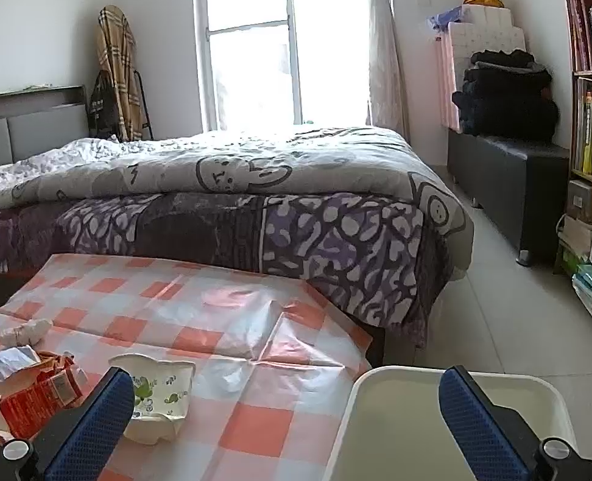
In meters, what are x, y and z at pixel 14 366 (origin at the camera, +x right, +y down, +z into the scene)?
(-0.311, 0.132, 0.311)

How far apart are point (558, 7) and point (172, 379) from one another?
6.634 feet

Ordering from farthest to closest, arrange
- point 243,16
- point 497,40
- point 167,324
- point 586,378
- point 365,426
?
1. point 243,16
2. point 497,40
3. point 586,378
4. point 167,324
5. point 365,426

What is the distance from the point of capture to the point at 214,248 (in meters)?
0.663

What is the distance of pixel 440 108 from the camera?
2.337 m

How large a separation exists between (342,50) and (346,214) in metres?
2.256

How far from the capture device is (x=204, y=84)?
2687 millimetres

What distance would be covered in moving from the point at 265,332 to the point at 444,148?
238.6 centimetres

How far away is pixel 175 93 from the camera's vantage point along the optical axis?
8.920 ft

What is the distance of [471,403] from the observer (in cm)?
8.4

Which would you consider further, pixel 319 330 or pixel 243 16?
pixel 243 16

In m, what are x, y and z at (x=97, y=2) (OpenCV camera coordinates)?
(-1.590, -1.980, 2.293)

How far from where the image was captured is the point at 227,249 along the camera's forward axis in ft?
2.159

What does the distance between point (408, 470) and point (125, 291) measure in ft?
1.585

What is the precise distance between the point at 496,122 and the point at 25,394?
6.100ft

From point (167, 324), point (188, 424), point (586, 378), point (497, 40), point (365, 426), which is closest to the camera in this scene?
point (188, 424)

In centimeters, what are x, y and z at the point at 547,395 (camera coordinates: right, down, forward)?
(26.1, 15.3, 29.8)

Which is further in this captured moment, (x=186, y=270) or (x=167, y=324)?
(x=186, y=270)

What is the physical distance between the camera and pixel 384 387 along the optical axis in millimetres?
360

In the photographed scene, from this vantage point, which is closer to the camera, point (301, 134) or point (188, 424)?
point (188, 424)

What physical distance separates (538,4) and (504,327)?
174.4cm

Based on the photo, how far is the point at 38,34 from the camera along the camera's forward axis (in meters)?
1.808

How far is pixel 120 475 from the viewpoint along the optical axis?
0.246 meters
